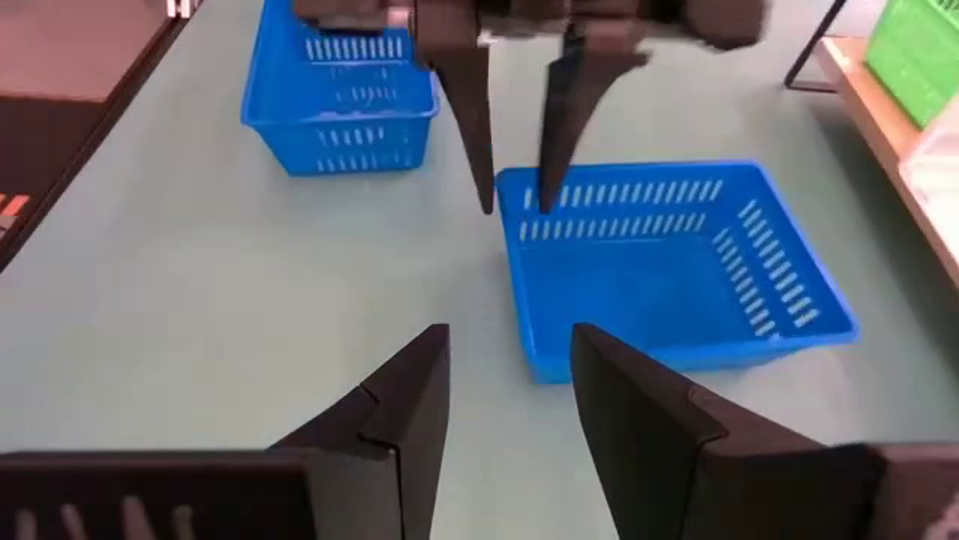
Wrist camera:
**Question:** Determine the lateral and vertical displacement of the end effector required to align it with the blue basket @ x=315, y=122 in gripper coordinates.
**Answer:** Left 10.1 cm and up 3.6 cm

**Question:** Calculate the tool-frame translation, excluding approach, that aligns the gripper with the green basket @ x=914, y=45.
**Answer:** Right 26.8 cm and up 8.0 cm

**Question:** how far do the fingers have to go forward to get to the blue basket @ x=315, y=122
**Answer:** 18.8 cm

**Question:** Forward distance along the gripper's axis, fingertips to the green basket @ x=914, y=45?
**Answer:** 24.6 cm

